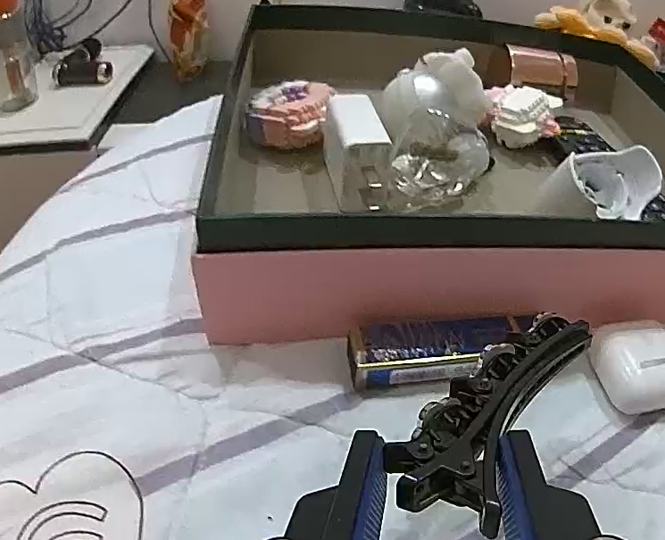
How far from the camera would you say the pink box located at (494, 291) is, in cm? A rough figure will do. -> 20 centimetres
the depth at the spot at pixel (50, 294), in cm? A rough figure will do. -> 22 centimetres
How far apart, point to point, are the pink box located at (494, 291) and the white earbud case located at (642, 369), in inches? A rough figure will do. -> 3 inches
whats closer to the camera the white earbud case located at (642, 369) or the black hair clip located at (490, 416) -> the black hair clip
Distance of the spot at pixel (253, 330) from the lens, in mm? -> 206 millimetres
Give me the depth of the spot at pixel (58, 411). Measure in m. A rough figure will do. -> 0.18 metres
